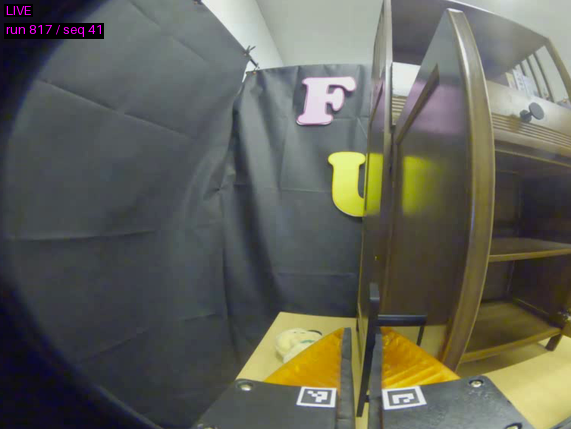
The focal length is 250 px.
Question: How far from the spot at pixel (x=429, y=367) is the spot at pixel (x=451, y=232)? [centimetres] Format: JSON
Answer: {"answer_cm": 6.6}

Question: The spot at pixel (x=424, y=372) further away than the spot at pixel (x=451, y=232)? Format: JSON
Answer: {"answer": false}

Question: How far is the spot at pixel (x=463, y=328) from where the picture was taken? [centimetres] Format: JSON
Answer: {"answer_cm": 6.9}

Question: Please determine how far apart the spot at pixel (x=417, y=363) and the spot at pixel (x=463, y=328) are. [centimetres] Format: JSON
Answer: {"answer_cm": 2.5}

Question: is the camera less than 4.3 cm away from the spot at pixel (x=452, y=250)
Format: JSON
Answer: {"answer": false}

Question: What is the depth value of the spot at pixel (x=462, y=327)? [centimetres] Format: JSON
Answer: {"answer_cm": 6.9}

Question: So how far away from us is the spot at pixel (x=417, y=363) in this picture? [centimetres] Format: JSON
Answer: {"answer_cm": 6.9}

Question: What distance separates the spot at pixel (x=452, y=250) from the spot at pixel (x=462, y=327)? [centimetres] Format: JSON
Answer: {"answer_cm": 3.9}

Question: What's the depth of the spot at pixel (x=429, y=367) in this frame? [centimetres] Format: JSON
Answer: {"answer_cm": 6.4}

